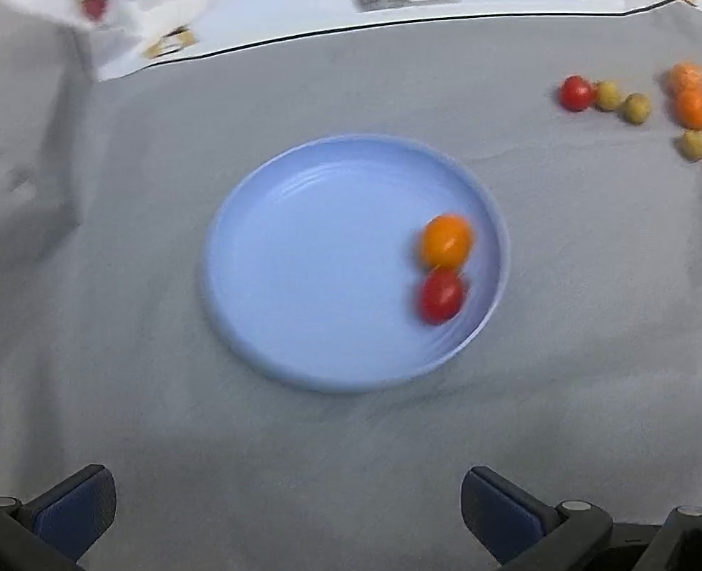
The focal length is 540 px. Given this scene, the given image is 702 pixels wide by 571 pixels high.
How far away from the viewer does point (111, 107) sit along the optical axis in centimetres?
47.0

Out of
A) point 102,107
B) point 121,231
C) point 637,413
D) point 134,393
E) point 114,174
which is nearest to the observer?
point 637,413

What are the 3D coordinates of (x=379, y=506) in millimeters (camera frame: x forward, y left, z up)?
(275, -18, -121)

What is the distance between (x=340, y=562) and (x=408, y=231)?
0.698 feet

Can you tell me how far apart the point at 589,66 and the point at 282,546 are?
0.48 meters

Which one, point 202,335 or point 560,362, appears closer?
point 560,362

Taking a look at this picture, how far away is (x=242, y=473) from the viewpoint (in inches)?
11.35

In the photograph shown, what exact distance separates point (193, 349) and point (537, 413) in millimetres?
217

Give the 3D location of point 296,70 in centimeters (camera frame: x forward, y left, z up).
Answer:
(47.3, 4.7, 20.4)

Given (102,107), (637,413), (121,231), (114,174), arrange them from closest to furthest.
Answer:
(637,413) → (121,231) → (114,174) → (102,107)

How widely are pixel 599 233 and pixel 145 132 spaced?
1.276ft

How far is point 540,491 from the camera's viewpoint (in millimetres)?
270

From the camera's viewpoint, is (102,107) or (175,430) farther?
(102,107)

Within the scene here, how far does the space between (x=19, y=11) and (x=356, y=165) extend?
334 mm

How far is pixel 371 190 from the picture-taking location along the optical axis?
377 millimetres

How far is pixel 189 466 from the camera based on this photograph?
0.959 ft

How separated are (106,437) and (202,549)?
98 millimetres

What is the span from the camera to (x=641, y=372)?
11.55 inches

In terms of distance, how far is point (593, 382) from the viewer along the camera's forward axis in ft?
0.97

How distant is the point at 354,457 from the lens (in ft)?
0.95

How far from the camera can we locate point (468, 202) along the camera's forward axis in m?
0.35

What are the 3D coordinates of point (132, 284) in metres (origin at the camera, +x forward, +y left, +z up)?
(0.364, 0.158, 0.003)

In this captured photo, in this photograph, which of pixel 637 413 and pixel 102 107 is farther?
pixel 102 107
